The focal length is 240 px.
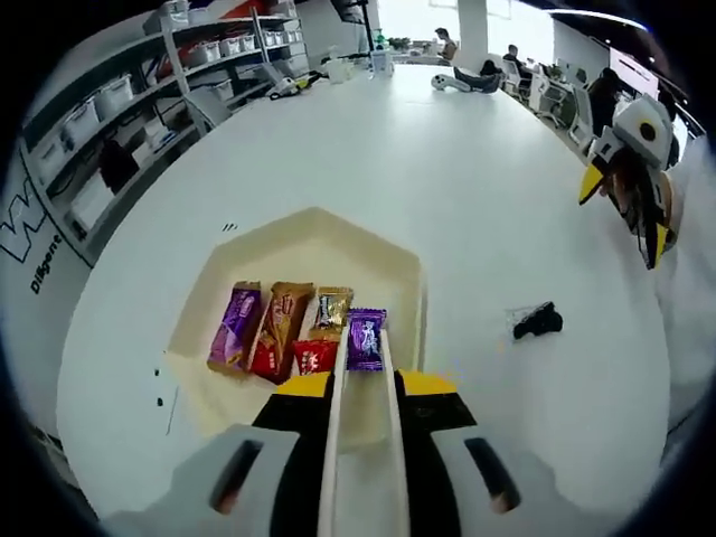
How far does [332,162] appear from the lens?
1.051ft

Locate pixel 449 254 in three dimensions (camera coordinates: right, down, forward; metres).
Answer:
(0.077, -0.012, 0.200)

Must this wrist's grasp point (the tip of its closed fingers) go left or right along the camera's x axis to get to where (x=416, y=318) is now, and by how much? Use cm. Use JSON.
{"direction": "right", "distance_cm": 3.5}

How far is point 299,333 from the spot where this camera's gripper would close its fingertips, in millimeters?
58

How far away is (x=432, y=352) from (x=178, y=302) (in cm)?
26.6

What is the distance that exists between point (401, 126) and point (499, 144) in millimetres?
183

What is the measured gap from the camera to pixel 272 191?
0.30 m

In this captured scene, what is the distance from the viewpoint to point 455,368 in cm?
14.4

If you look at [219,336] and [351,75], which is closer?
[219,336]

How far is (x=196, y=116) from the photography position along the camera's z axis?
1.36m

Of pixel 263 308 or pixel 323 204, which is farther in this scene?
pixel 323 204

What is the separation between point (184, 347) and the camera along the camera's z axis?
0.492ft

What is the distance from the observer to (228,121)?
72.1 cm

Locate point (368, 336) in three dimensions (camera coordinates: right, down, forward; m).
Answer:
(0.004, 0.044, 0.146)

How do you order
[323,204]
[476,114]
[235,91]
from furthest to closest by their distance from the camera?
[235,91] > [476,114] > [323,204]

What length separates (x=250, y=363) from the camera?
0.478ft

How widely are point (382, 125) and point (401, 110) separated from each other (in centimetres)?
11.7

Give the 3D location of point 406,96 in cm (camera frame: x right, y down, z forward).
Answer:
(12.3, -47.9, 52.8)

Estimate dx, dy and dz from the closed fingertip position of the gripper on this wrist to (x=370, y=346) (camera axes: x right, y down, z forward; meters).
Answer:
(0.007, -0.002, 0.016)

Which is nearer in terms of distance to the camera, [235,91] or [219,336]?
[219,336]

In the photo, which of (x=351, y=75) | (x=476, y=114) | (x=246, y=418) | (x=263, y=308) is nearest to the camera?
(x=246, y=418)

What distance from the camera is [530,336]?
0.475 feet

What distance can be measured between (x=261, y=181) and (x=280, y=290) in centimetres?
22.7

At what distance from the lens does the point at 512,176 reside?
0.859 ft

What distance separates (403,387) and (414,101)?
64.1 centimetres

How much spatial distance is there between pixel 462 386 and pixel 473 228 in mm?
149

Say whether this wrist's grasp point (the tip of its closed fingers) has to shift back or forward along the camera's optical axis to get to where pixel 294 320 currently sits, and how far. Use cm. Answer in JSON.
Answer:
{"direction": "forward", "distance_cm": 3.7}
